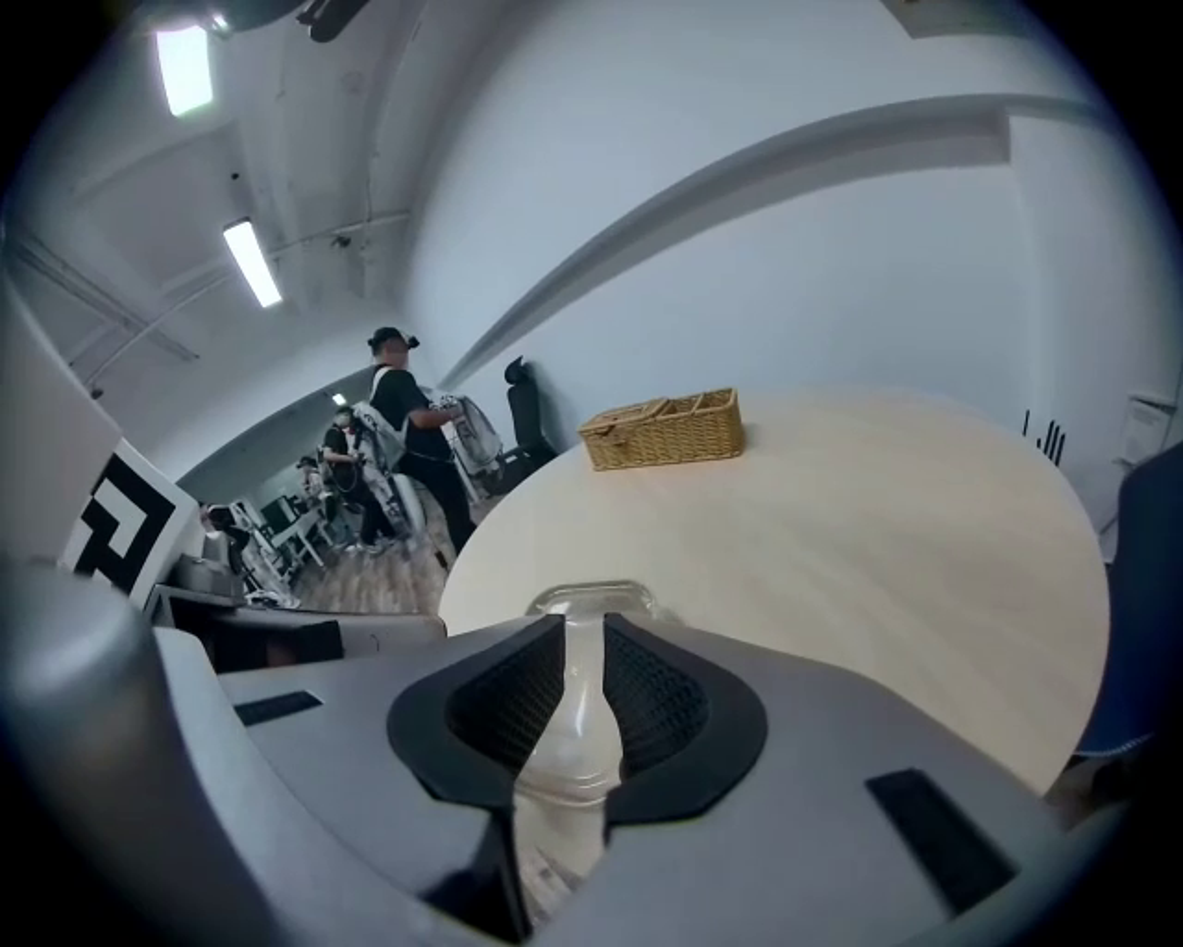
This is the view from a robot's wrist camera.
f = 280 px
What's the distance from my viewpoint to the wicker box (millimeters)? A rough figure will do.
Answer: 449 millimetres.
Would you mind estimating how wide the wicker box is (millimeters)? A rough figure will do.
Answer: 118 millimetres.
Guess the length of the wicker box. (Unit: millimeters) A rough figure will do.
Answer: 294 millimetres.
